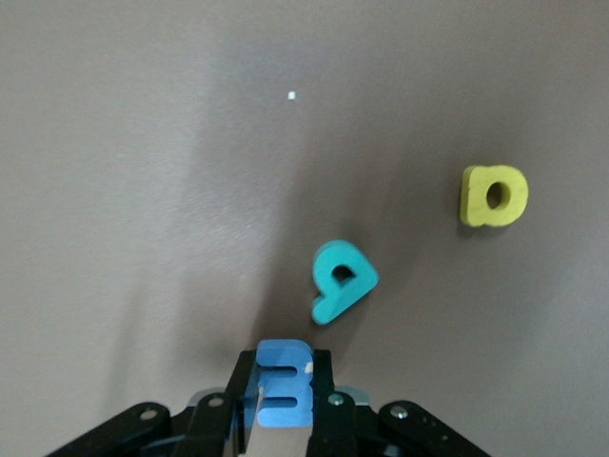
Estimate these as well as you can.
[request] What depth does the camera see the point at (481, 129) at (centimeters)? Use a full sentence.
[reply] The point at (481, 129) has a depth from the camera of 14.9 centimeters.
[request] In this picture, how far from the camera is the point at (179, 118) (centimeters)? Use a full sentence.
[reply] The point at (179, 118) is at a depth of 14.5 centimeters.
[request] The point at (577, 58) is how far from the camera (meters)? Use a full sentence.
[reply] The z-distance from the camera to the point at (577, 58) is 0.145 meters.
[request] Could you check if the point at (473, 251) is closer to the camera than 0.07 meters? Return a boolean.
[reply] False
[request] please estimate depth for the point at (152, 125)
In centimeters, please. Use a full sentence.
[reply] The estimated depth of the point at (152, 125) from the camera is 14.5 centimeters.
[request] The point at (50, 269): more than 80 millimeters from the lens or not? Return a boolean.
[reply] True
